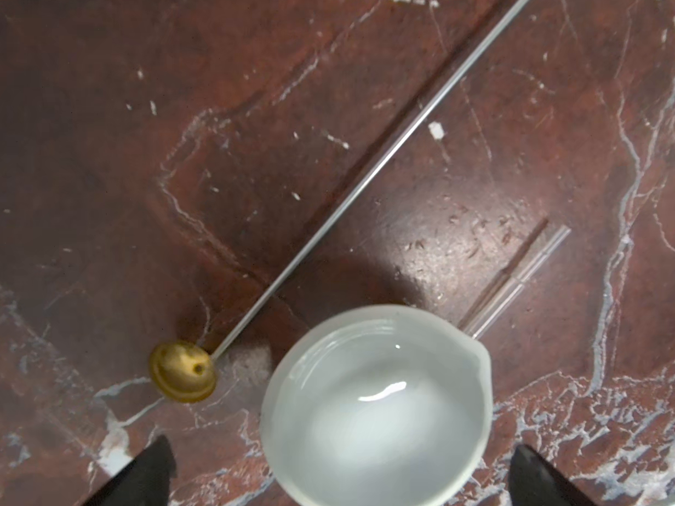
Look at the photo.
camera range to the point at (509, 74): 10.6 centimeters
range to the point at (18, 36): 8.6 centimeters
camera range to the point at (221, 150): 9.9 centimeters
